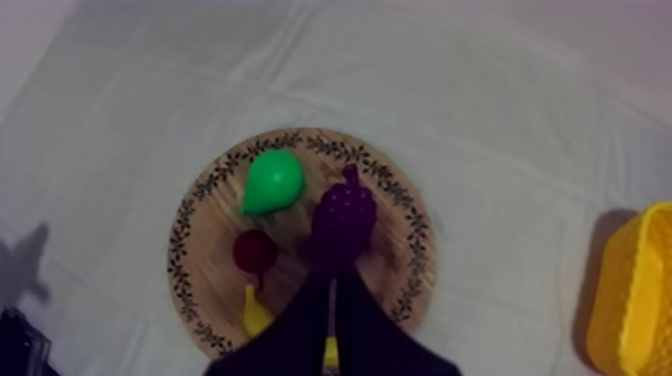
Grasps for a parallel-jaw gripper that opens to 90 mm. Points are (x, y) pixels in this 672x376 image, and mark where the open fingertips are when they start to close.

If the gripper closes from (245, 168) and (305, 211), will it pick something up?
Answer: Yes

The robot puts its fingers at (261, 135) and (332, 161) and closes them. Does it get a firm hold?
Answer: No

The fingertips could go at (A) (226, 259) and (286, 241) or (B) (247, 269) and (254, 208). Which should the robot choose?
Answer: A

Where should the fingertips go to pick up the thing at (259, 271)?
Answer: [[240, 280], [273, 228]]

